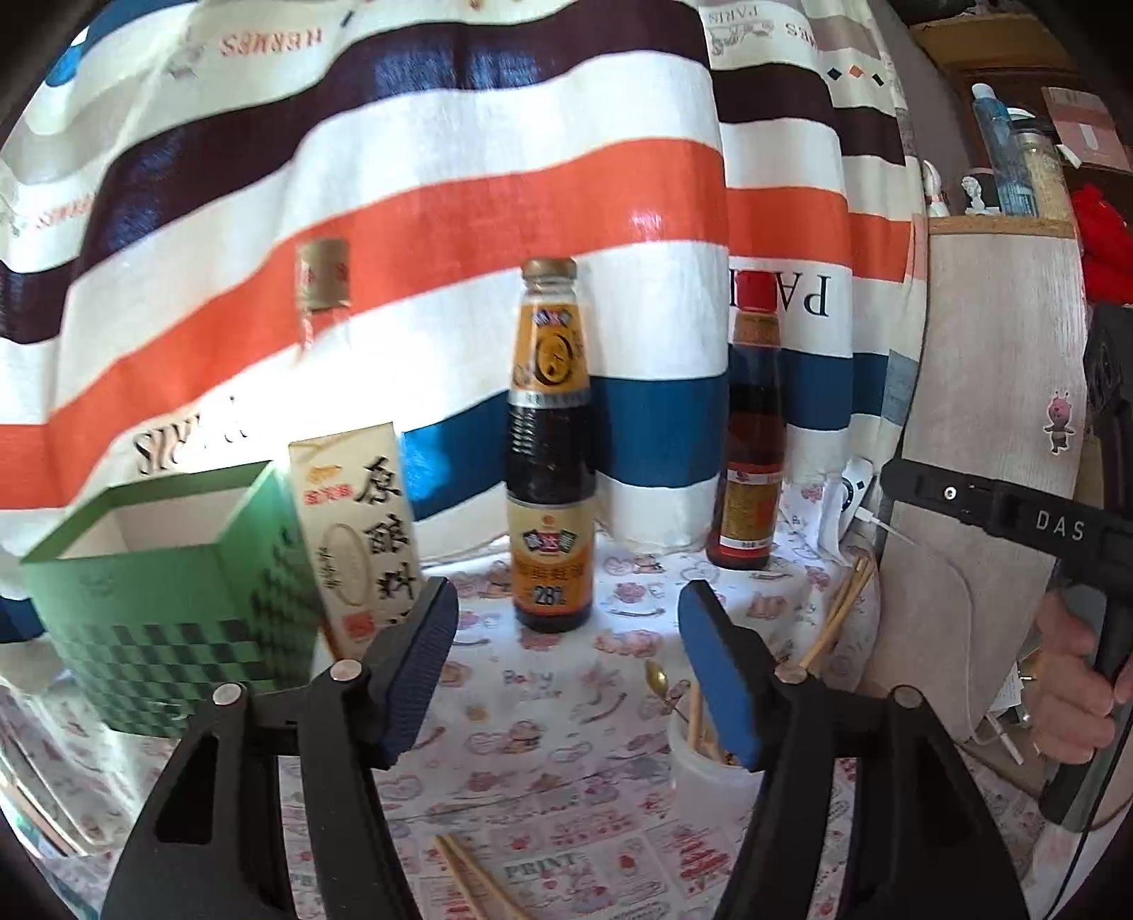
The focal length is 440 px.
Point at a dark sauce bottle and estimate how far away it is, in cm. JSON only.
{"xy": [553, 453], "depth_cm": 25.8}
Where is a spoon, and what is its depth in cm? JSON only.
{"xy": [658, 679], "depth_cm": 25.9}
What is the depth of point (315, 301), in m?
0.174
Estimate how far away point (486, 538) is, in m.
0.315
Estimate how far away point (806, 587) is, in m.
0.341
